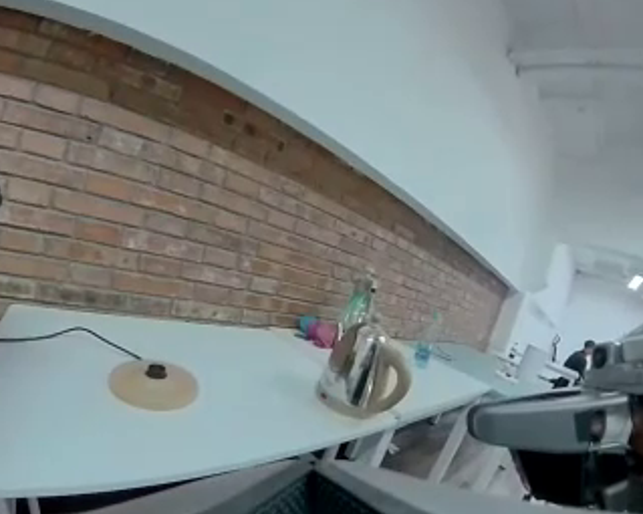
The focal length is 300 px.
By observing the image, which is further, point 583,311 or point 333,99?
point 583,311

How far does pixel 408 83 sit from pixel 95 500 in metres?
1.498

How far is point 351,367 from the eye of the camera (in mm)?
627

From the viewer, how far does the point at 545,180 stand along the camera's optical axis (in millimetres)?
2830

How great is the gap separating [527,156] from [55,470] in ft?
10.163

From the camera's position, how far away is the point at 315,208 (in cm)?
115.4

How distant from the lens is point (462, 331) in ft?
7.879

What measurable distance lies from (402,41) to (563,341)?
563.6 cm

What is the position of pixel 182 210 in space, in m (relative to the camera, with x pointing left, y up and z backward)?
(0.397, 0.142, -0.836)

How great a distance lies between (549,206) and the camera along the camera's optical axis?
305.4cm

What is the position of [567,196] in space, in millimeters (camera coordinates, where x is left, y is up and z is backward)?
(-2753, 770, -2943)

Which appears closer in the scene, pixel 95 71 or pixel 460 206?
pixel 95 71

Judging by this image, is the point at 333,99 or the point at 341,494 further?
the point at 333,99

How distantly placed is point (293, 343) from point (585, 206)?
3606 millimetres

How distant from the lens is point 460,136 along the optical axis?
4.957 ft

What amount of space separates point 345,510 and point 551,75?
9.165 feet

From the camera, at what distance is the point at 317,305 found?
4.071ft

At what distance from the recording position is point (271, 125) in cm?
97.5

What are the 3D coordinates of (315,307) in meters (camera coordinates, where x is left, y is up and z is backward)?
(0.024, -0.207, -1.236)

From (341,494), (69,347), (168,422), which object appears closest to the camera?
(341,494)

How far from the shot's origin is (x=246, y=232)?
98.2 centimetres

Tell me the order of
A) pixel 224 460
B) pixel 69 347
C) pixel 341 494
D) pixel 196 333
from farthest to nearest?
pixel 196 333, pixel 69 347, pixel 224 460, pixel 341 494

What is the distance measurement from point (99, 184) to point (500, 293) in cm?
335.8
